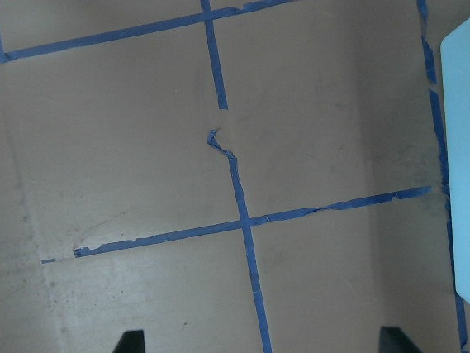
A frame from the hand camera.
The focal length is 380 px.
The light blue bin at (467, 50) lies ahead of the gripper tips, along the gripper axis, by 240 mm.
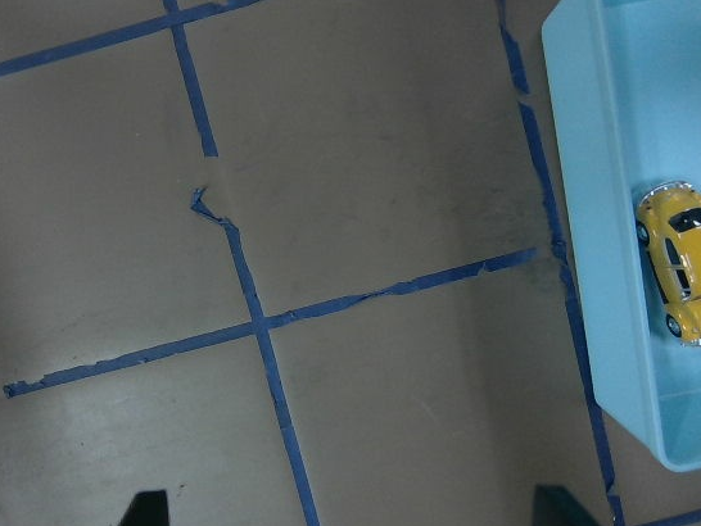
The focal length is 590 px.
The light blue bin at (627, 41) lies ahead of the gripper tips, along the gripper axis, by 298 mm.
